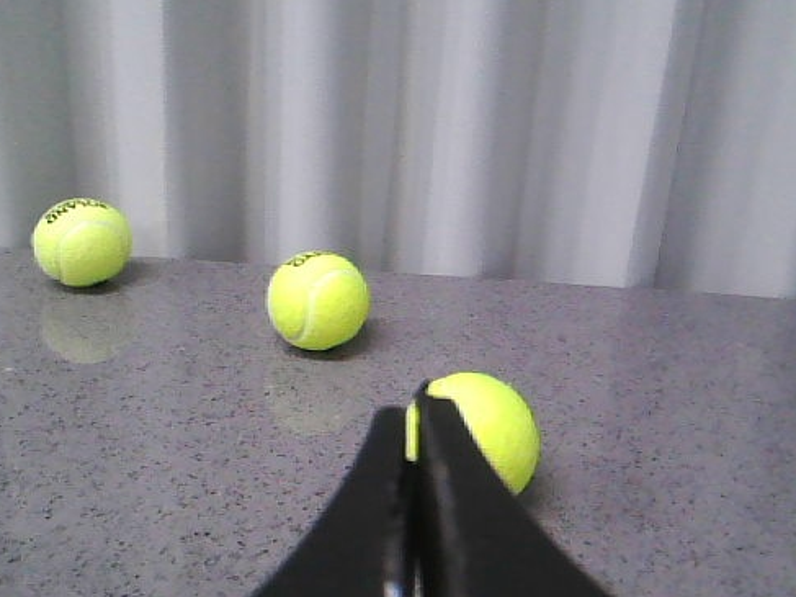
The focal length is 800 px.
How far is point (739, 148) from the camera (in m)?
0.677
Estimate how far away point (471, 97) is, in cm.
64.5
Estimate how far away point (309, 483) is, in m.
0.411
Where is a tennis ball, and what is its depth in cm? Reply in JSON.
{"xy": [317, 300], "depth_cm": 51.3}
